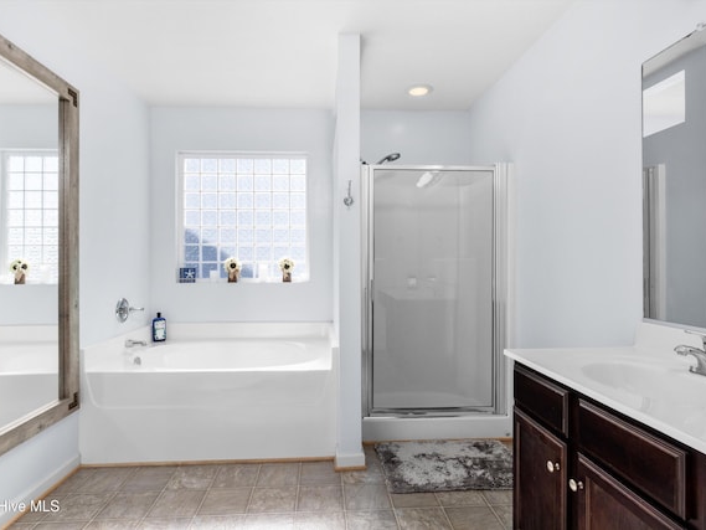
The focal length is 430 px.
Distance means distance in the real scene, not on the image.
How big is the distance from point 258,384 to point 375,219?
1.26 meters

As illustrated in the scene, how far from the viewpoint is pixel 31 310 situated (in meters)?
2.08

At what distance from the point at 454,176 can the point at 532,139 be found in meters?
0.52

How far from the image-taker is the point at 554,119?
2.37m

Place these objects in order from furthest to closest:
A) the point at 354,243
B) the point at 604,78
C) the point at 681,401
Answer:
the point at 354,243 → the point at 604,78 → the point at 681,401

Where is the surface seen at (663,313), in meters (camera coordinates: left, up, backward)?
(-1.16, -0.18, -1.64)

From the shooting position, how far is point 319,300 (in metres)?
3.67

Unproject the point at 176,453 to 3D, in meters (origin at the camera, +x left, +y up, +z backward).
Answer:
(1.04, -1.11, -2.54)

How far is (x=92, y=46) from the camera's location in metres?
2.53

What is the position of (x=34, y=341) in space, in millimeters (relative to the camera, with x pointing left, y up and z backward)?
(1588, -383, -2128)

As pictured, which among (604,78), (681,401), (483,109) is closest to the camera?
(681,401)

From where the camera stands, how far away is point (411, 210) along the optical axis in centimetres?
288

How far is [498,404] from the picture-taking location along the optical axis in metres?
2.95

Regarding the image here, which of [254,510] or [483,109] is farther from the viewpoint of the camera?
[483,109]

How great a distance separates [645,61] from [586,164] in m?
0.50

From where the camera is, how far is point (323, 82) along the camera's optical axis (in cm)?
310

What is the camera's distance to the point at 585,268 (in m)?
2.11

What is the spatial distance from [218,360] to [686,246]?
3.00 meters

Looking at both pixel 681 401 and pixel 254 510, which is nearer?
pixel 681 401

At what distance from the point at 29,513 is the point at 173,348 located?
1374 mm

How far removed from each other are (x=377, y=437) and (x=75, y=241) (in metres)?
2.18

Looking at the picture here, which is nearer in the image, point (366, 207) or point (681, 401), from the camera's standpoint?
point (681, 401)

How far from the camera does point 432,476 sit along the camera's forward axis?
2.38 metres
